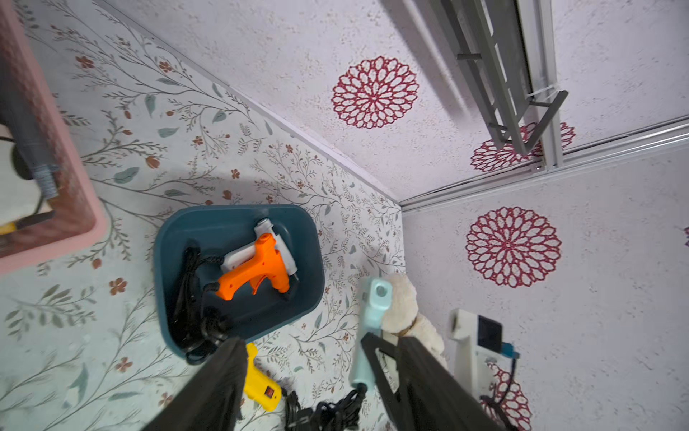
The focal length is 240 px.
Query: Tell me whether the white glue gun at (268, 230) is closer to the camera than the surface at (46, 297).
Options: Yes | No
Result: No
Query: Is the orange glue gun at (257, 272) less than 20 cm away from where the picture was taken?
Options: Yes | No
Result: No
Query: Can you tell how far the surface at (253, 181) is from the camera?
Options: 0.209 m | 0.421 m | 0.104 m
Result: 0.421 m
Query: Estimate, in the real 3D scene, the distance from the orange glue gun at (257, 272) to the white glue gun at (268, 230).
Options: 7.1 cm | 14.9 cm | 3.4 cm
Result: 7.1 cm
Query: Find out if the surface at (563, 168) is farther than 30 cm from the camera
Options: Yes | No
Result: Yes
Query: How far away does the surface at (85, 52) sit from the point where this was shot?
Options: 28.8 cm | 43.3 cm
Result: 28.8 cm
